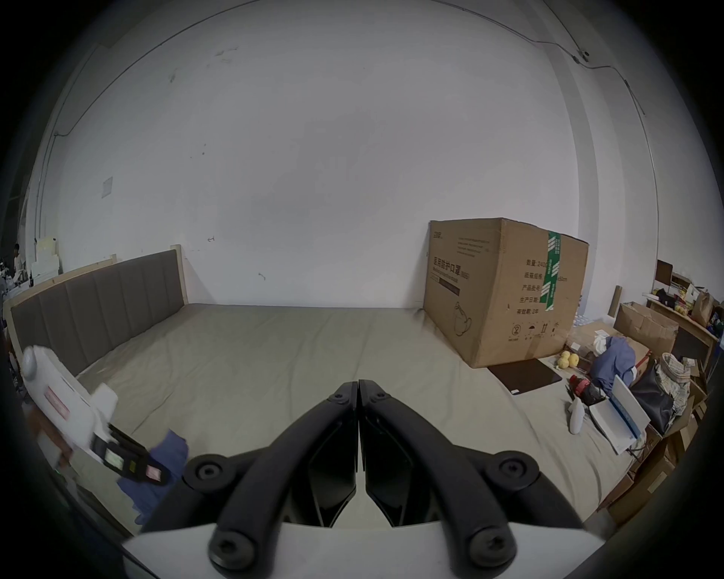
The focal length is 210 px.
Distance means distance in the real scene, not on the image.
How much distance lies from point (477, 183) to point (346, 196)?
763 mm

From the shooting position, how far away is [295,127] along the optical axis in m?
0.90

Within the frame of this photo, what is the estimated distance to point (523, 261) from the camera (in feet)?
1.76

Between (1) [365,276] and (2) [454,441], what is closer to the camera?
(2) [454,441]

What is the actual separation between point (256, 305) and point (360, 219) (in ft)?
2.44

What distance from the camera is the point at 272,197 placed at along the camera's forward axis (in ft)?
3.28

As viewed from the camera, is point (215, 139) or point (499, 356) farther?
point (215, 139)

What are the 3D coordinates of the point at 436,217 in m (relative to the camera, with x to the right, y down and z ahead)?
(0.407, -0.396, 1.081)

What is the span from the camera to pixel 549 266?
54.4 cm

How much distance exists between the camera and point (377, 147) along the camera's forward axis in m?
0.96

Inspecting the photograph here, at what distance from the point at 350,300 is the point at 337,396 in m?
1.09

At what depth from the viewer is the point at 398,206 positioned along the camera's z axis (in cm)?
105.6

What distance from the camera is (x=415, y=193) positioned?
104.1cm

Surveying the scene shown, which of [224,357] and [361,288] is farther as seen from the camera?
[361,288]

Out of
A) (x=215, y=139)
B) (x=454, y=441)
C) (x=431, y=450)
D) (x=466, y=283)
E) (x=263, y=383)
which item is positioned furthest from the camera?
(x=215, y=139)

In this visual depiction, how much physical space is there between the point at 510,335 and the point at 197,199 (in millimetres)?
1669

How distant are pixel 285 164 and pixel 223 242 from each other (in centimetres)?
55.5

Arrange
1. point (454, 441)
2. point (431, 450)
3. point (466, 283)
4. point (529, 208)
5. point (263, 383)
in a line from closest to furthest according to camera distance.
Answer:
point (431, 450) → point (454, 441) → point (263, 383) → point (466, 283) → point (529, 208)

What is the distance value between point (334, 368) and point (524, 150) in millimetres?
1690

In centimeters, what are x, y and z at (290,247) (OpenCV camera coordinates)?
(-38.0, -22.7, 108.0)

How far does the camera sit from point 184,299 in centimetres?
106.2

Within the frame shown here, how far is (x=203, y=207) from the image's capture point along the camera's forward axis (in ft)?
3.18

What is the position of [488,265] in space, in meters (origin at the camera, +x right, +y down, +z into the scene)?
(0.389, -0.077, 0.588)
